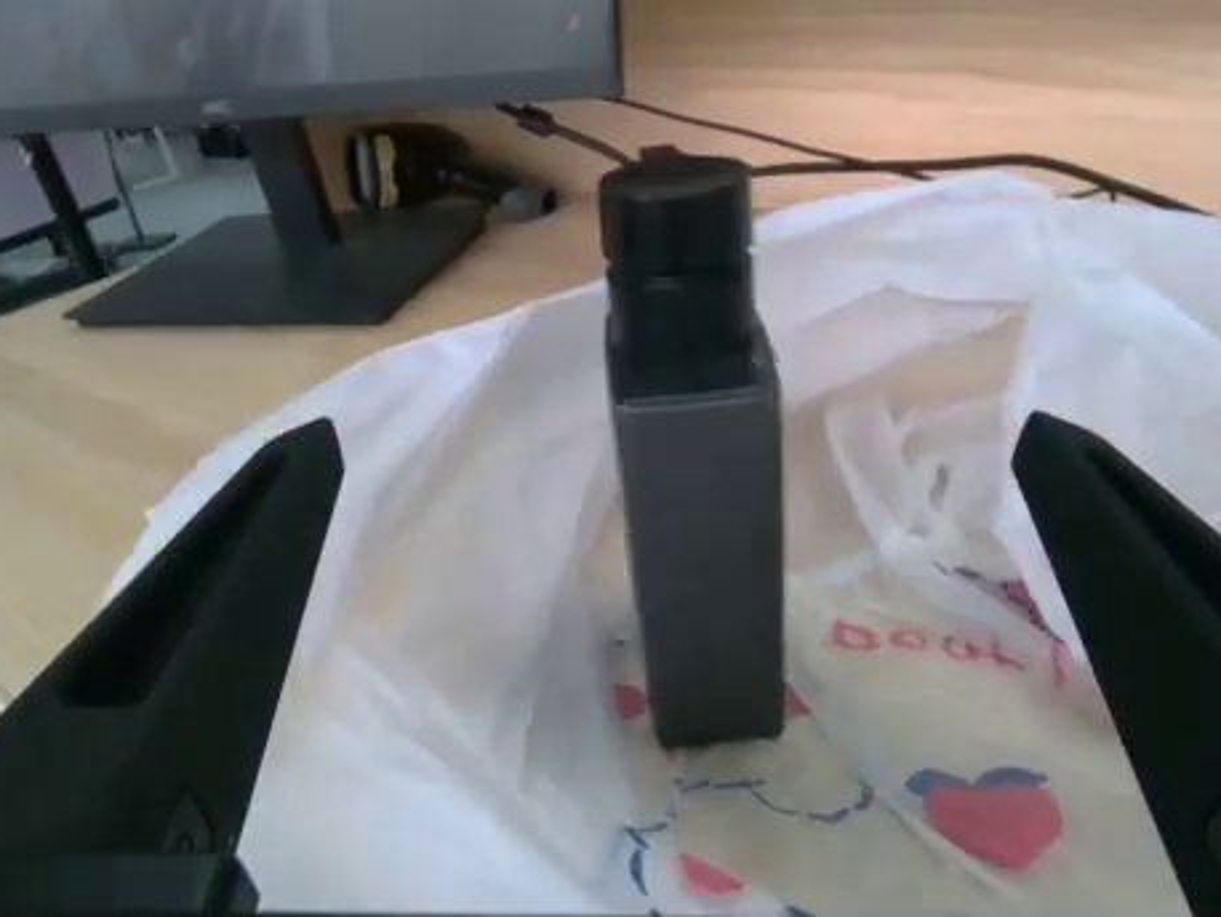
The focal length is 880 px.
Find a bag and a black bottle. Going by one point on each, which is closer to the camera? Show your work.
Bag: pixel (977, 302), depth: about 29.5 cm
Black bottle: pixel (691, 371), depth: about 17.8 cm
Comparison: 17.8 < 29.5
Closer to the camera: black bottle
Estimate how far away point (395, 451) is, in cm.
22.1
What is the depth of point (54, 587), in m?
0.328
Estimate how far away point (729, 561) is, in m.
0.195
